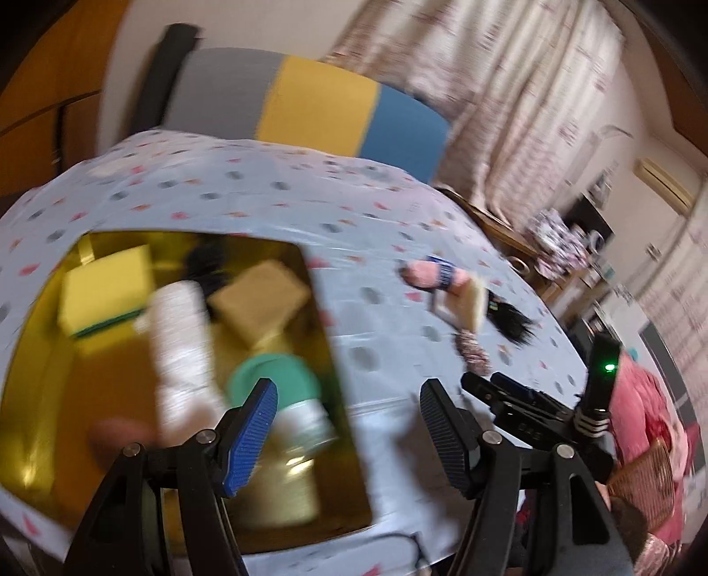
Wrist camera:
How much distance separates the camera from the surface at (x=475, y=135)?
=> Roughly 1.004 m.
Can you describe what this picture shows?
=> A gripper's black fingers reach over a bed with a spotted cover, where a gold tray holds a sponge and other items, while another black gripper device is visible on the right.
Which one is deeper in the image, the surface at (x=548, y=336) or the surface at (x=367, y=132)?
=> The surface at (x=367, y=132).
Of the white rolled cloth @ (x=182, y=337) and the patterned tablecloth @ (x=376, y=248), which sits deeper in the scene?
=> The patterned tablecloth.
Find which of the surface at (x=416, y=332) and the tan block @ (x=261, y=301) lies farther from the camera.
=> The surface at (x=416, y=332).
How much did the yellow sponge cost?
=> Can't tell from the photo.
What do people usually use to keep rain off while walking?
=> An umbrella.
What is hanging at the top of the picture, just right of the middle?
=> It is a light-colored patterned curtain.
